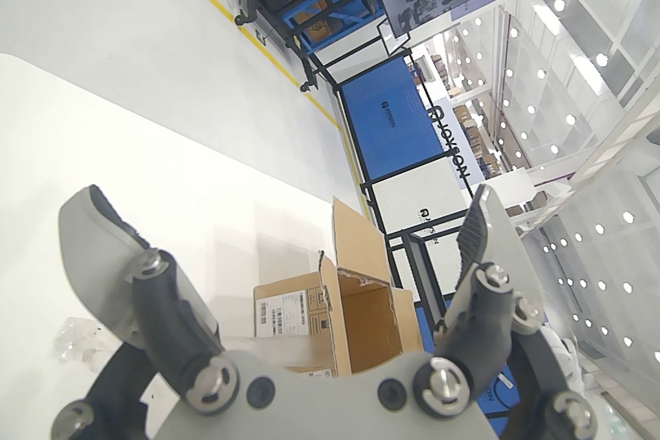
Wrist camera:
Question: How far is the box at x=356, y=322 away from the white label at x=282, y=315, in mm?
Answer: 303 millimetres.

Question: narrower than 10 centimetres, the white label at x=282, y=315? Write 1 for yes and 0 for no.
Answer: 1

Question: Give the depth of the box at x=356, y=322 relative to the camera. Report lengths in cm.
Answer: 71.4 centimetres.

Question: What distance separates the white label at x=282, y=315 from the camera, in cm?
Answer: 47.4 centimetres.

